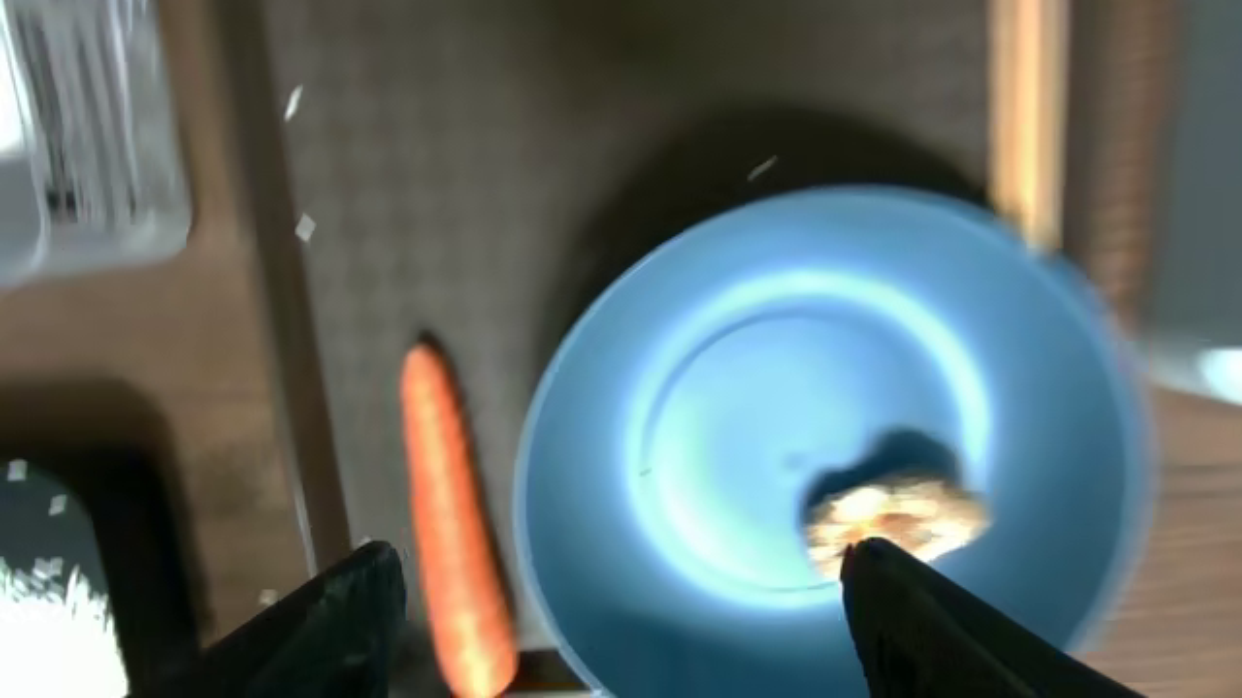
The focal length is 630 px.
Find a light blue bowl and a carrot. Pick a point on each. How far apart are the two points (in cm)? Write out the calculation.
Light blue bowl: at (847, 317), depth ≈ 23.7 cm
Carrot: at (462, 594), depth ≈ 24.8 cm
Gap across the image ≈ 18.3 cm
Depth gap = 24.8 - 23.7 = 1.1 cm
Distance = sqrt(gap across the image^2 + depth gap^2) = sqrt(18.3^2 + 1.1^2) = 18.3 cm
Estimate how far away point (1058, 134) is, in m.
0.222
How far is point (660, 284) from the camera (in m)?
0.208
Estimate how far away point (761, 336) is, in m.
0.240
